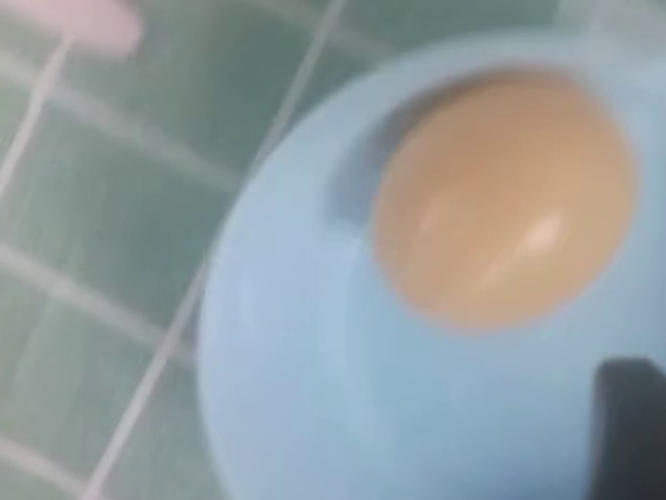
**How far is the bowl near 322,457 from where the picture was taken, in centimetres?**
25.9 cm

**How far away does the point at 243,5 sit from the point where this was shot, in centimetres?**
27.2 cm

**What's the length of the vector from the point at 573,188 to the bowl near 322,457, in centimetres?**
7.6 cm

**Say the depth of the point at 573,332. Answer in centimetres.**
26.3 cm

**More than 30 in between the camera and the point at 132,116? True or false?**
False

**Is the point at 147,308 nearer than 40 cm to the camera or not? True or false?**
True

